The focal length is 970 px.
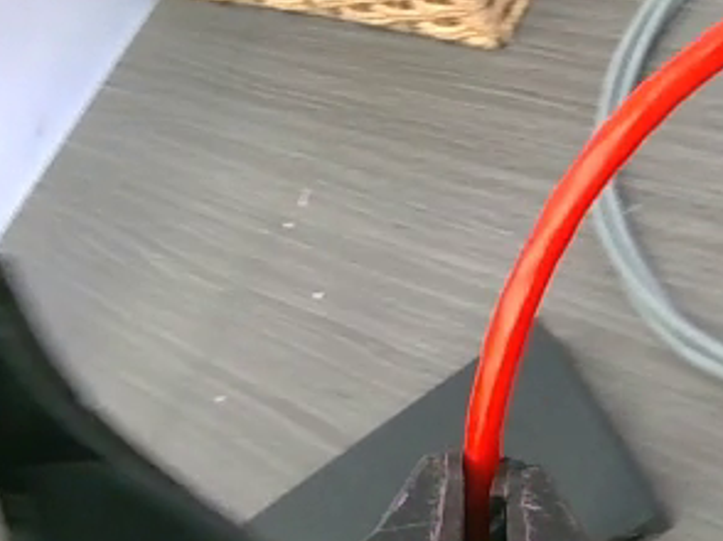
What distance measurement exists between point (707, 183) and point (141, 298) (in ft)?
1.07

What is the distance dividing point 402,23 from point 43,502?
381 mm

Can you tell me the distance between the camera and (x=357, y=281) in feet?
1.60

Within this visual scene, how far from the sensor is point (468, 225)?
1.527ft

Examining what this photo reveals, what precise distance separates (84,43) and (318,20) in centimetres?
23.7

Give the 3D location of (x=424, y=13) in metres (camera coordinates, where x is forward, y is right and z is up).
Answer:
(0.525, 0.034, 0.135)

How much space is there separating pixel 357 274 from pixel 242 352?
0.07 meters

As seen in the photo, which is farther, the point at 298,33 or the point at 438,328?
the point at 298,33

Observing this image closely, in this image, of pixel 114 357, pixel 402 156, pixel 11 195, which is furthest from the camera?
pixel 11 195

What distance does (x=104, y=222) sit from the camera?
63.5cm

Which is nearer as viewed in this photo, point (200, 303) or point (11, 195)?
point (200, 303)

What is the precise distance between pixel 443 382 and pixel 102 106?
0.40 metres

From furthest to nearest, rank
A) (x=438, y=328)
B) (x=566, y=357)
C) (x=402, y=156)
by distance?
(x=402, y=156) > (x=438, y=328) > (x=566, y=357)

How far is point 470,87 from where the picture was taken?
0.51m

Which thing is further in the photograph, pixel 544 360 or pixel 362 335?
pixel 362 335

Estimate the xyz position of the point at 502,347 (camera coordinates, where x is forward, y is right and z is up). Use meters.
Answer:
(0.130, 0.019, -0.011)

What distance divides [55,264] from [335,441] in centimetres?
27.7

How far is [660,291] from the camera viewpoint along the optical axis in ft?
1.25

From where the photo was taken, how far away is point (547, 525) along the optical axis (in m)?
0.11

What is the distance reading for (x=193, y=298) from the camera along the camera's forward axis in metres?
0.55

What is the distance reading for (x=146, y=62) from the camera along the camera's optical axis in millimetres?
699

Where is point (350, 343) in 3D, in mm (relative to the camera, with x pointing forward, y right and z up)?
(472, -5, -36)

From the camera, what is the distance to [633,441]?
1.194ft
